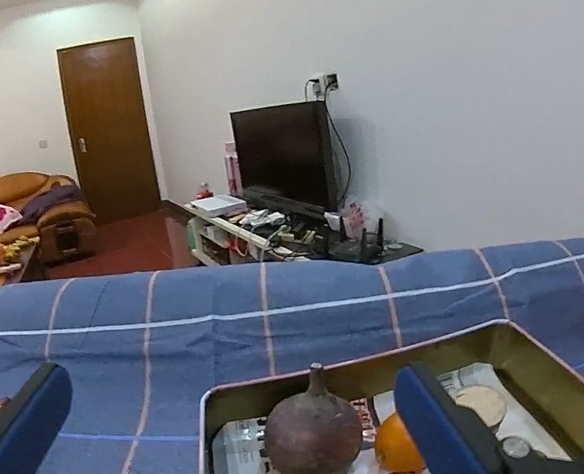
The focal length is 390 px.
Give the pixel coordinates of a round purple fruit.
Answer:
(313, 440)

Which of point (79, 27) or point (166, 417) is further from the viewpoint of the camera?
point (79, 27)

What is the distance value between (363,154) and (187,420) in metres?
1.42

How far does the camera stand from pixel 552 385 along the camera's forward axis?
182 millimetres

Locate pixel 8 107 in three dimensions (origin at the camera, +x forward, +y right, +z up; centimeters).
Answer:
(313.0, -290.1, 142.6)

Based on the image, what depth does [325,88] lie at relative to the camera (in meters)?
1.58

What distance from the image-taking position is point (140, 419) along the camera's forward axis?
0.23 m

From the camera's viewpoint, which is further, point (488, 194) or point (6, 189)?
point (6, 189)

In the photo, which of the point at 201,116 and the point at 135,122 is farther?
the point at 135,122

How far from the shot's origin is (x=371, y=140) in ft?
4.81

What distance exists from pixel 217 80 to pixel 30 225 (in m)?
1.96

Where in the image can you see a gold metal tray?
(561,370)

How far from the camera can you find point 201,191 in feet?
8.11

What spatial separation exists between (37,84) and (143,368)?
4.32 m

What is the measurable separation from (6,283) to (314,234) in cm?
136.3

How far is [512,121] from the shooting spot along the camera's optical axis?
95.0cm

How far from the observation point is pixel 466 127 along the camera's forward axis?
3.592 feet

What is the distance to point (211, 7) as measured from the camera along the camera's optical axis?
7.369ft

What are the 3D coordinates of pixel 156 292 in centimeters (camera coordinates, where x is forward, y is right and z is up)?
(28.7, -10.4, -4.3)
